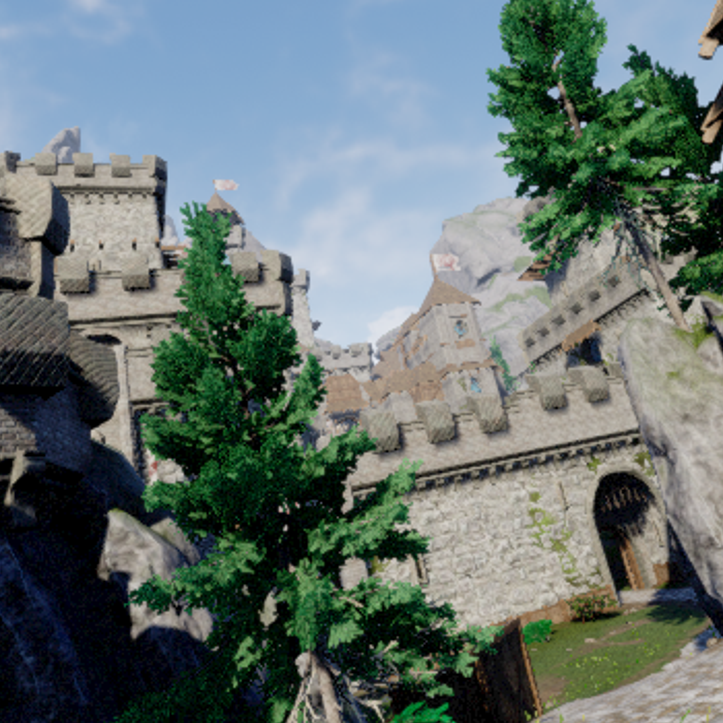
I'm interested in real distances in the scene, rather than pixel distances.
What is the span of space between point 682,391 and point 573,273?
59.8 m

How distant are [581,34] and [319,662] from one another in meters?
15.4

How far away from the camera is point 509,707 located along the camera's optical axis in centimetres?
1349

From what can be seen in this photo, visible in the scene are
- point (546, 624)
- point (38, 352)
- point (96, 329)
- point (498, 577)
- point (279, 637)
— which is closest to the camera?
point (279, 637)

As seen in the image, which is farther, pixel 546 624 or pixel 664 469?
pixel 546 624

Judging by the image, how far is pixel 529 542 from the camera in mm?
33505

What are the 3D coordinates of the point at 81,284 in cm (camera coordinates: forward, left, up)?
(3716, 1469, 433)

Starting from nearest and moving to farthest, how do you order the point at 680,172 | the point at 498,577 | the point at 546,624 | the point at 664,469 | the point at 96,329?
the point at 664,469, the point at 680,172, the point at 546,624, the point at 498,577, the point at 96,329

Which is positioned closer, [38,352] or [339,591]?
[339,591]

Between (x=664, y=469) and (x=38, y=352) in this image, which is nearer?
(x=664, y=469)

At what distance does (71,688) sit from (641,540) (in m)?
33.8

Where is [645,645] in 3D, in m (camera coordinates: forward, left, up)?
(23.80, -10.34, -10.15)

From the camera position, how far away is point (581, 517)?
34.7 m

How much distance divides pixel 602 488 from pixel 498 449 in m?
7.17

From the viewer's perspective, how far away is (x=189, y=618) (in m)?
14.1

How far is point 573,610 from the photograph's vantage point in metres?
32.8

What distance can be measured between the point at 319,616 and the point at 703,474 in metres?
7.24

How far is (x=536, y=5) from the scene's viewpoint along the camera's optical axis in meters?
17.9

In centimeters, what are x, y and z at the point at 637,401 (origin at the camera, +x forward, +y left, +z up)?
(1324, -575, -82)

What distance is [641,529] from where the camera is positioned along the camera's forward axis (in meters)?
38.2

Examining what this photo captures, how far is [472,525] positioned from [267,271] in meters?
19.2

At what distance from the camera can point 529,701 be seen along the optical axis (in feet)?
47.8

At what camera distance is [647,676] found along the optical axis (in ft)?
64.5
